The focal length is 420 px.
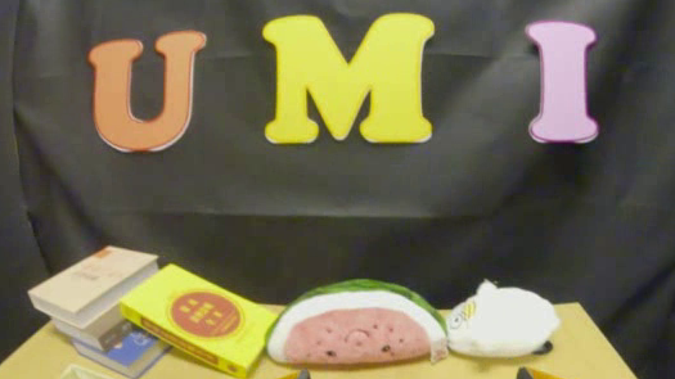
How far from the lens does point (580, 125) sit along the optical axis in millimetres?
793

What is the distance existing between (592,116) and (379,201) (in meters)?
0.53

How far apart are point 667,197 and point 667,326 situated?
0.45 metres

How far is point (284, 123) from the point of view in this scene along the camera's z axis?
2.982ft

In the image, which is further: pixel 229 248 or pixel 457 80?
pixel 229 248

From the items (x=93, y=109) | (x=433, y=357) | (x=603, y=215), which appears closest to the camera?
(x=433, y=357)

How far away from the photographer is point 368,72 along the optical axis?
0.86 m

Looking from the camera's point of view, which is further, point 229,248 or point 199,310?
point 229,248

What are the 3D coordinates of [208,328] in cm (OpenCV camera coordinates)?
(-23.6, 27.3, 66.8)

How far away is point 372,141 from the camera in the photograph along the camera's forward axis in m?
0.88

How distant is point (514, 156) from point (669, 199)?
0.43 m

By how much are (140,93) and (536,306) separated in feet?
3.40

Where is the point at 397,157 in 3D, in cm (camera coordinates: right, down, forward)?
(12.8, -7.9, 88.0)

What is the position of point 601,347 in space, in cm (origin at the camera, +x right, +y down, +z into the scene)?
(45.5, 33.3, 58.0)

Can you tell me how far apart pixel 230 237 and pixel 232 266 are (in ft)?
0.28

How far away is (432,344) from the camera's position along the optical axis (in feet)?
2.04

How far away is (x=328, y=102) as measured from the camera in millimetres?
885

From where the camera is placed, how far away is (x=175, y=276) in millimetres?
775

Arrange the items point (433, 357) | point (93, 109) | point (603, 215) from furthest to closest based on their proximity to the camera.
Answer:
point (93, 109), point (603, 215), point (433, 357)

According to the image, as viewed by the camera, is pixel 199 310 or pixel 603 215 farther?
pixel 603 215

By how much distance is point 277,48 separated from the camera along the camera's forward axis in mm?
881

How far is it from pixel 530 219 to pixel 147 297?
82.8cm

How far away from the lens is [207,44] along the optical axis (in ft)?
2.97
